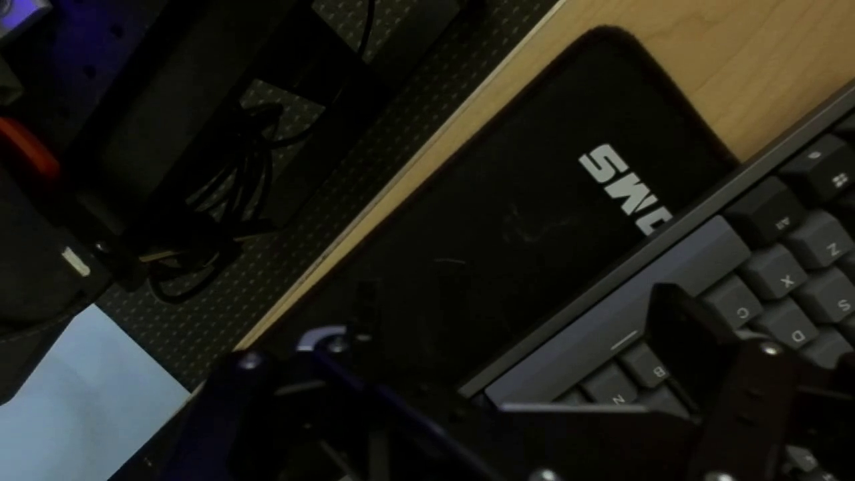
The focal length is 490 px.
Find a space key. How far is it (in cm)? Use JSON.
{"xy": [604, 320], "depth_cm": 20.3}
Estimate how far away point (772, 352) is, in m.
0.114
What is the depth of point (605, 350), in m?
0.202
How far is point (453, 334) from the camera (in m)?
0.234
